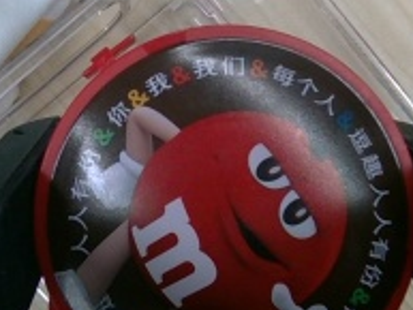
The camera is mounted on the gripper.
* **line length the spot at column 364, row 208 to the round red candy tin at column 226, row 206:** 22 millimeters
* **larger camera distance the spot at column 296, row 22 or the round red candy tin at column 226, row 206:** the spot at column 296, row 22
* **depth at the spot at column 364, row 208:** 78 millimeters
